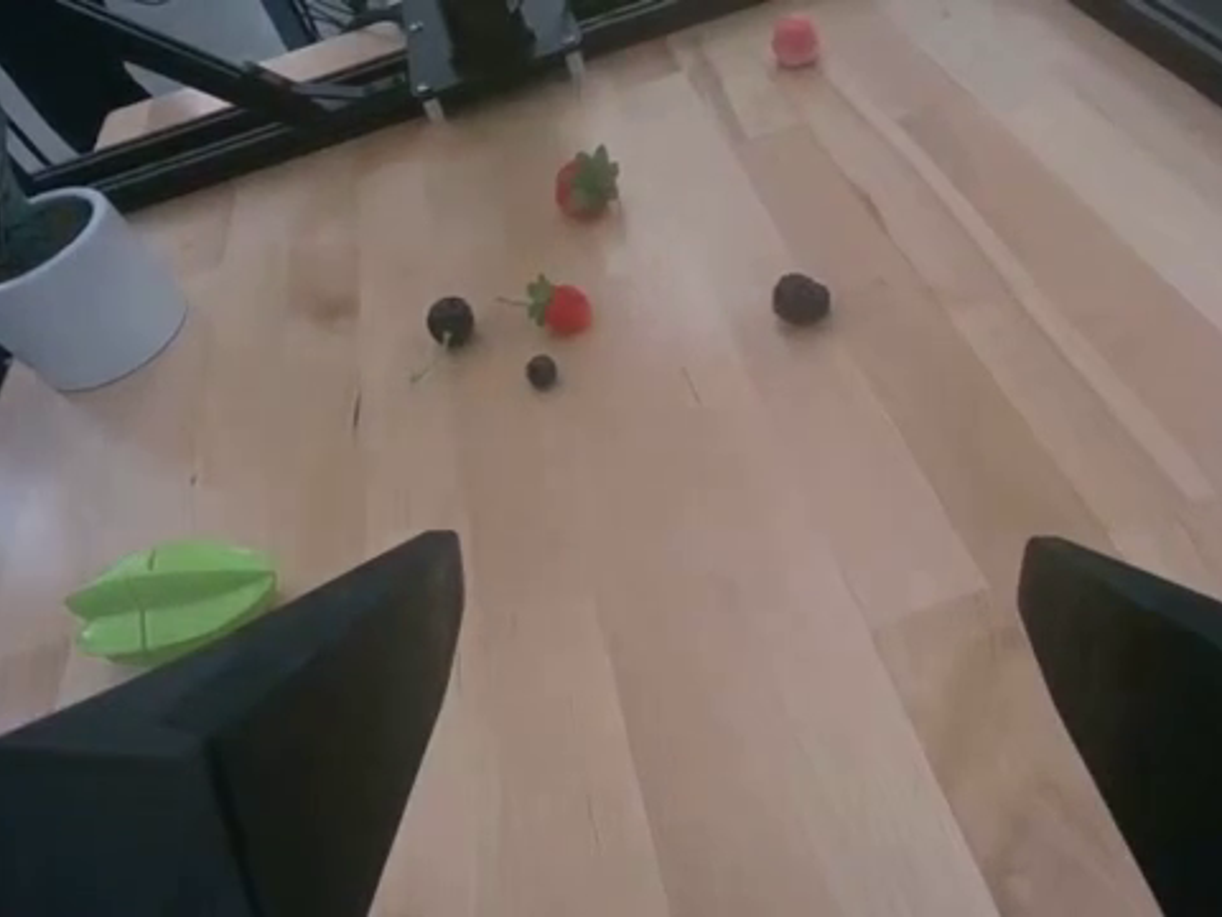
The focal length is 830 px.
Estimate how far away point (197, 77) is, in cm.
54.9
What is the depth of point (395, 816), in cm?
9.4
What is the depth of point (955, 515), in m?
0.319
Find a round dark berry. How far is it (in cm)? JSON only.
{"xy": [449, 319], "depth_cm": 42.8}
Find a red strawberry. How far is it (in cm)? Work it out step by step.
Position in the image: (584, 182)
Edges: (586, 154), (586, 217)
Apparent span = 217 - 154 = 63 px
True span: about 3.5 cm
Depth = focal length * true span / apparent span = 830 * 3.5 / 63 = 46.1 cm
